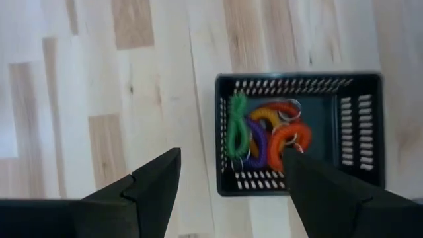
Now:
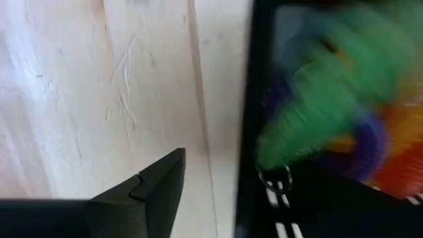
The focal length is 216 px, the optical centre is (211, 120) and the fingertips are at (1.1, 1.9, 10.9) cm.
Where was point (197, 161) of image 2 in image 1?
[199, 162]
